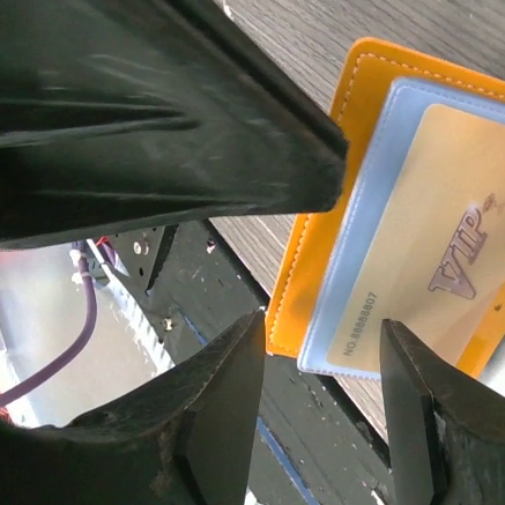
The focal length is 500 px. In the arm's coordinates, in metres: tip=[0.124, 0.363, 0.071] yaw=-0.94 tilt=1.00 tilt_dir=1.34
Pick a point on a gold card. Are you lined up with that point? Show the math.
Gold card: pixel (492, 188)
Spot straight below the gripper: (327, 326)
Error right in the image ≈ 0.039 m
Error up in the image ≈ 0.042 m
Image right, in the arm's axes = (cos(yaw), sin(yaw)) = (cos(-0.94), sin(-0.94)) = (0.590, -0.808)
Image up, in the arm's axes = (-sin(yaw), cos(yaw)) = (0.808, 0.590)
Move = error right × image right + error up × image up = 0.039 × (0.590, -0.808) + 0.042 × (0.808, 0.590) = (0.057, -0.007) m
Target = tip + move = (0.124, 0.363) + (0.057, -0.007) = (0.181, 0.356) m
Distance to move = √(0.057² + (-0.007)²) = 0.057 m
Lined up (within 0.02 m)? 0.057 ≥ 0.02, so no
